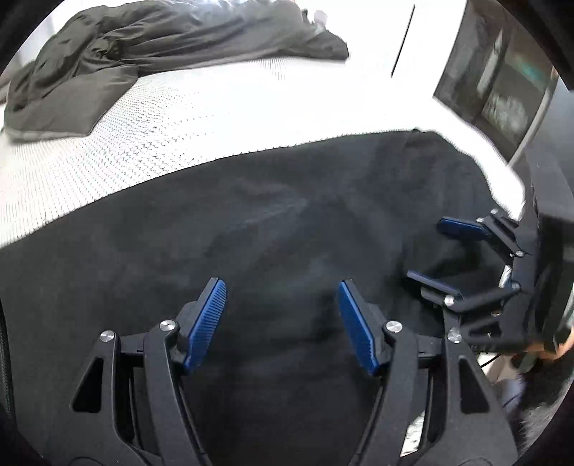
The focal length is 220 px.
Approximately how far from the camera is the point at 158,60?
1.739 ft

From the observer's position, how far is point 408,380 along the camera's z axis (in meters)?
0.048

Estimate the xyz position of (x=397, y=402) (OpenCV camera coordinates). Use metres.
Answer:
(0.033, 0.049, 0.041)

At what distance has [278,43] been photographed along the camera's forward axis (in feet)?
2.492

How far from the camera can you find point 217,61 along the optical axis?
2.170 ft

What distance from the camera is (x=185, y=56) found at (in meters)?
0.581

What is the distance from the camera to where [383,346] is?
0.228 feet

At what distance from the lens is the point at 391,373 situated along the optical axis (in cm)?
5.3

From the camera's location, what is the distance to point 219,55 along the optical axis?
0.653 meters

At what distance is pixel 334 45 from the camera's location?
2.915 feet
